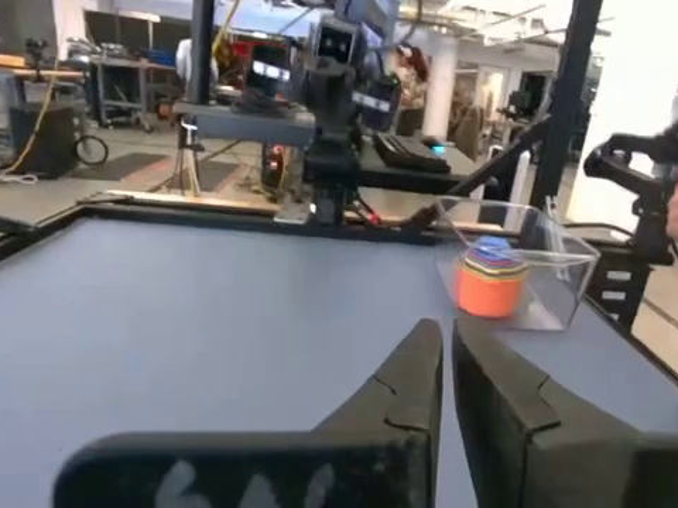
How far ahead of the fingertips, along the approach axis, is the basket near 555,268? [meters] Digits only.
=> 0.366
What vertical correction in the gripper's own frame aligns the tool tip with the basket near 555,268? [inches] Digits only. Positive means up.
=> -4.8
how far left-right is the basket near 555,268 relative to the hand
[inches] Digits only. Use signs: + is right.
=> 5.9
